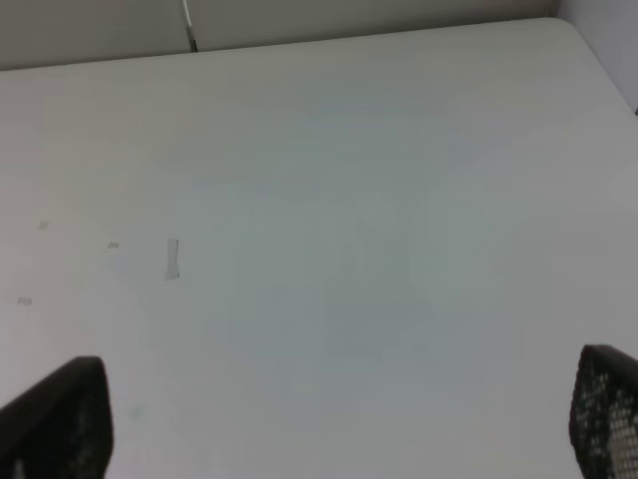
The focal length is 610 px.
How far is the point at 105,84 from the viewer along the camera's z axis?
0.621 m

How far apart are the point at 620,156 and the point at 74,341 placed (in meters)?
0.466

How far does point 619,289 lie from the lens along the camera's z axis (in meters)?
0.439

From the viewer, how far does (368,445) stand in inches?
14.65

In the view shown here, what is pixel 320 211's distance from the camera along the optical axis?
50.0 centimetres

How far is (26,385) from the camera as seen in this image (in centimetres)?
40.5

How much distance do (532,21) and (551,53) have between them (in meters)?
0.063

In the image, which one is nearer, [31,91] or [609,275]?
[609,275]

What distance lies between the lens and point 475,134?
1.826 ft

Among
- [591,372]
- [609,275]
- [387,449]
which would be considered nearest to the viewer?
[591,372]

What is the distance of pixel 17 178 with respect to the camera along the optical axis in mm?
534

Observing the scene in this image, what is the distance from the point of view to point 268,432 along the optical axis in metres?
0.379

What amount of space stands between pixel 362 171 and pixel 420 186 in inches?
2.05

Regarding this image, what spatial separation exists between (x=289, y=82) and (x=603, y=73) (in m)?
0.314

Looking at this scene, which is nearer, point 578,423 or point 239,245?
point 578,423

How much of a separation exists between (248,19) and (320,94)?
12.3 cm

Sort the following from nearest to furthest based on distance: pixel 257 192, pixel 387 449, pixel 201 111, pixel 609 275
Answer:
pixel 387 449, pixel 609 275, pixel 257 192, pixel 201 111

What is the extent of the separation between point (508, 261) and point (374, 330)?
0.393 feet

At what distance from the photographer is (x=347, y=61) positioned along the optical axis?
2.093 ft

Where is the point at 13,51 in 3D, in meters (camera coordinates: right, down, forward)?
(-0.319, -0.196, 0.634)

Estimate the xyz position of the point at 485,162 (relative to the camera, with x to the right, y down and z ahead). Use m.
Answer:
(0.143, -0.068, 0.531)

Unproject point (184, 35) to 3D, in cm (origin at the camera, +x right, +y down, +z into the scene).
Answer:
(-14.5, -21.7, 64.8)

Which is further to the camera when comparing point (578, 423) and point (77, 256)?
point (77, 256)
